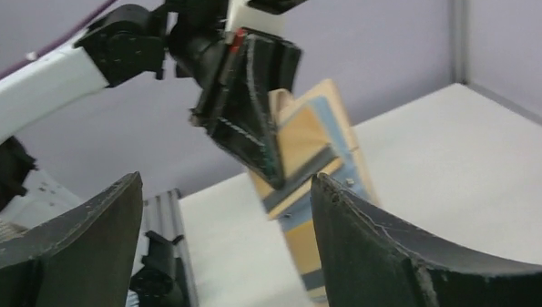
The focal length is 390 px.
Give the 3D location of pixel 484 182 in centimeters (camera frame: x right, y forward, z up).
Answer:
(35.4, 70.0, -4.8)

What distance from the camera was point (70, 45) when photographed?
1.164ft

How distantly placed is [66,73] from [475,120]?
759mm

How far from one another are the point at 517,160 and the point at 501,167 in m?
0.03

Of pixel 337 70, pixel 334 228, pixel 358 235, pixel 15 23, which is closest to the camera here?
pixel 358 235

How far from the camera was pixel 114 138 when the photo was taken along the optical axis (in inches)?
31.38

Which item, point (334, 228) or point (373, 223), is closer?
point (373, 223)

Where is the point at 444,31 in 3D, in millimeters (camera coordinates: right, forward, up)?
(385, 911, 275)

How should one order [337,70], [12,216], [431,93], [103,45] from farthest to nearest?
[431,93] → [337,70] → [12,216] → [103,45]

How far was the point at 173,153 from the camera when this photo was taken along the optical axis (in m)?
0.86

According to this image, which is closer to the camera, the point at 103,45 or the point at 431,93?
the point at 103,45

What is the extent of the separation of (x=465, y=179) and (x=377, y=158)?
16.1 cm

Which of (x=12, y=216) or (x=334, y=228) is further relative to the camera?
(x=12, y=216)

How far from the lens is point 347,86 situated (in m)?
0.91

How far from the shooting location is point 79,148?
0.78 m

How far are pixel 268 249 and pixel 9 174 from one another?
1.413ft

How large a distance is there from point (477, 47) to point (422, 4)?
159 mm

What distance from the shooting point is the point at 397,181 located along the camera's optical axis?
2.461 ft

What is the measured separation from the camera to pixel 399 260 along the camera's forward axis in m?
0.08

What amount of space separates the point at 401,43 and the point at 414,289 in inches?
35.56

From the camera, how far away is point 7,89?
365mm

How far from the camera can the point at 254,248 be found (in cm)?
71.6

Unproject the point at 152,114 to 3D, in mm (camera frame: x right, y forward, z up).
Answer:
(-247, 796, 81)
